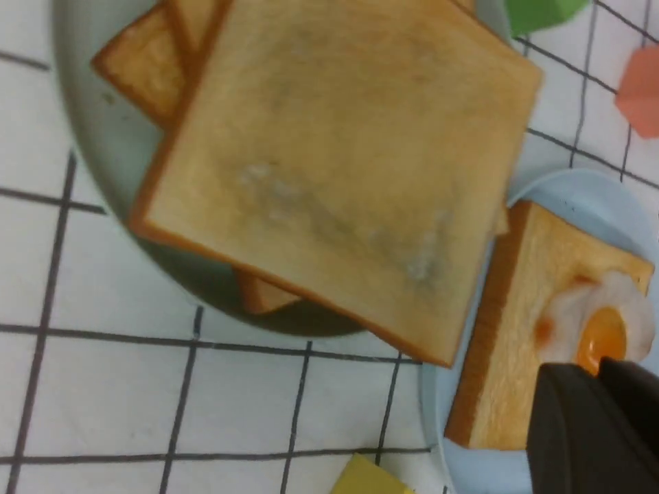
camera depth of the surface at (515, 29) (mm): 291
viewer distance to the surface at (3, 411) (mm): 180
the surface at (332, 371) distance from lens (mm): 250
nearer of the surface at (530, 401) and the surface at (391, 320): surface at (391, 320)
